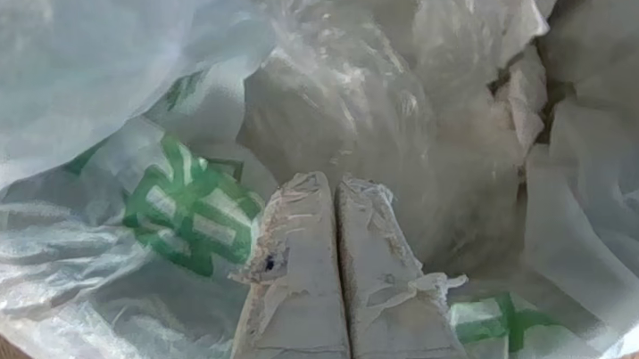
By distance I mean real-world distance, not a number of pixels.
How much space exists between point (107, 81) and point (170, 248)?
0.042 m

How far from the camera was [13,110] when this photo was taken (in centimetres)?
11.5

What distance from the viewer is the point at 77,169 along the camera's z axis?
0.411ft

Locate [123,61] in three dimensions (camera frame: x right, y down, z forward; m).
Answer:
(-0.042, -0.025, 0.124)

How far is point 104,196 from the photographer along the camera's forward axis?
128 millimetres

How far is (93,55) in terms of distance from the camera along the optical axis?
0.120m

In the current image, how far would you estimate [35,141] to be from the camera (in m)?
0.117

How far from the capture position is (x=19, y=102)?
0.378 ft

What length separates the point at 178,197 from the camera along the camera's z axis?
0.456 ft

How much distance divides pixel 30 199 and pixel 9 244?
0.011 meters

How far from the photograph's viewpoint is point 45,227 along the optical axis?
120 mm

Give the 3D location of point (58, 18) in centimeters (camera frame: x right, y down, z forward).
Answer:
(-5.4, -3.4, 11.9)

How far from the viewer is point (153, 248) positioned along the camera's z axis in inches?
5.27

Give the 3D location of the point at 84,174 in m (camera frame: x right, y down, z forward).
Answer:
(-0.053, -0.001, 0.126)
